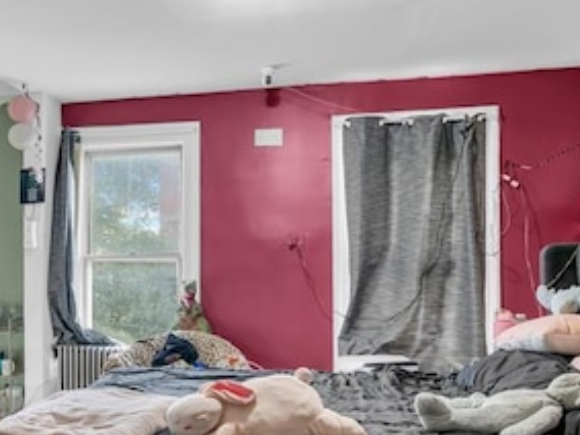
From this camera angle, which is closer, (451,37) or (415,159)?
(451,37)

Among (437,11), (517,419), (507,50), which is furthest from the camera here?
(507,50)

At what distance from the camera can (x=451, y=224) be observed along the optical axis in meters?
4.24

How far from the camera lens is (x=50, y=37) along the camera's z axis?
3.23 meters

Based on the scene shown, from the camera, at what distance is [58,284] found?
4196 millimetres

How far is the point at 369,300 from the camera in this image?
4212 mm

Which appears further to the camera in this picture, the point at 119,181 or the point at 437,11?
the point at 119,181

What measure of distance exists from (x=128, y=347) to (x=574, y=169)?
3123 mm

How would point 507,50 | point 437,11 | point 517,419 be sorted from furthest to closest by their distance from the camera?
1. point 507,50
2. point 437,11
3. point 517,419

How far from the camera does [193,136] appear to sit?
4.39 metres

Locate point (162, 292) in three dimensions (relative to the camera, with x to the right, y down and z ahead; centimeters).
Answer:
(-98, 57, 443)

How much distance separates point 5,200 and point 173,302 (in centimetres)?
151

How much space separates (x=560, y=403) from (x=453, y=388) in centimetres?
53

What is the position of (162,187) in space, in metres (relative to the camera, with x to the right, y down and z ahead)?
(-0.98, -0.22, 4.47)

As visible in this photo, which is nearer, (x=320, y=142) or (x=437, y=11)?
(x=437, y=11)

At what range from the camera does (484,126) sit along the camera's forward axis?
4295 mm

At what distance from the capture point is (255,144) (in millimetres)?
4379

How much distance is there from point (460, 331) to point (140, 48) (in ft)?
8.90

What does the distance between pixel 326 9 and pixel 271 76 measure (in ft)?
3.42

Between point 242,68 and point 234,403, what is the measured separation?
112 inches

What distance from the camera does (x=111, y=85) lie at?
4.13 meters

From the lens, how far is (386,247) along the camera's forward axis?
425 cm

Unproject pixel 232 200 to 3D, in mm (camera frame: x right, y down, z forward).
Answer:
(-437, -117, 4357)
